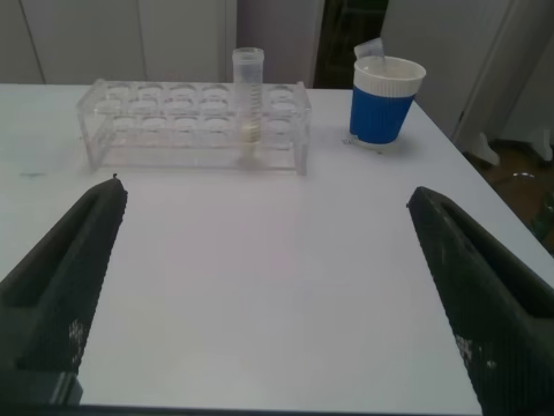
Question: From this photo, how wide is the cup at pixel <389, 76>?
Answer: Close to 64 millimeters.

